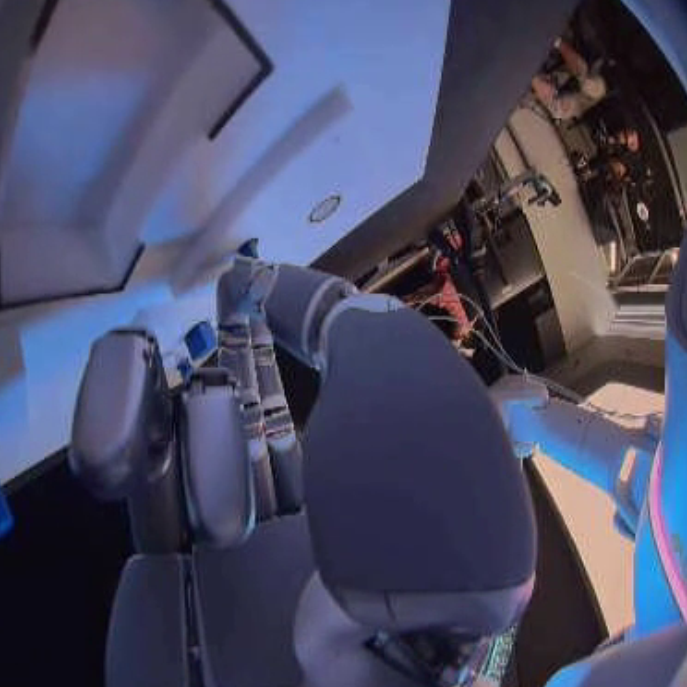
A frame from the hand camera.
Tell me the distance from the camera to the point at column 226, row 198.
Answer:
Depth: 8.8 cm.
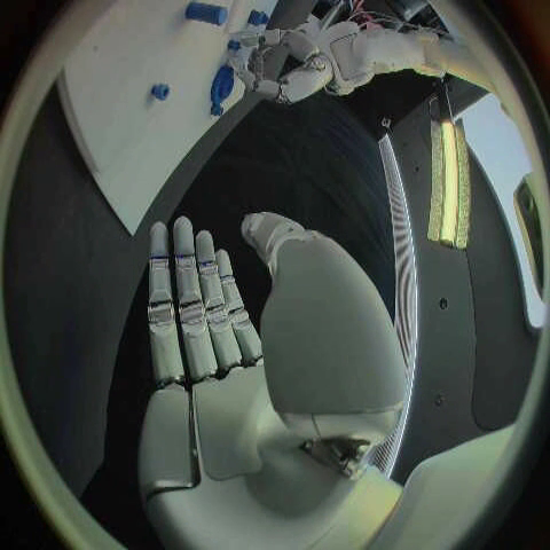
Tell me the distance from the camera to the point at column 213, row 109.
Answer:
Depth: 21.3 cm.
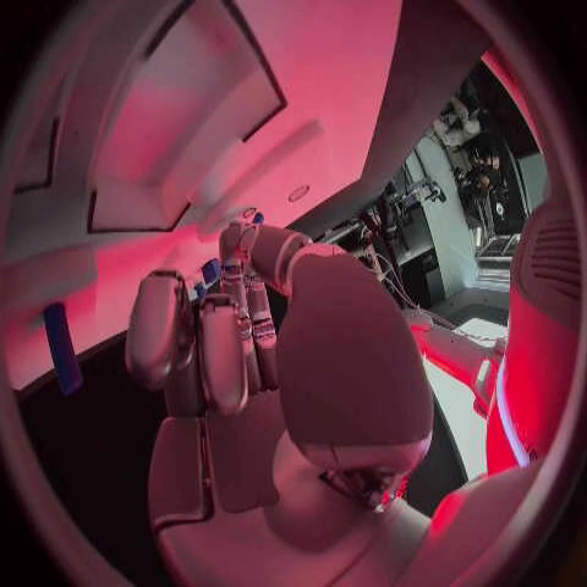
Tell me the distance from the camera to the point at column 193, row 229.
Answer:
Depth: 11.0 cm.
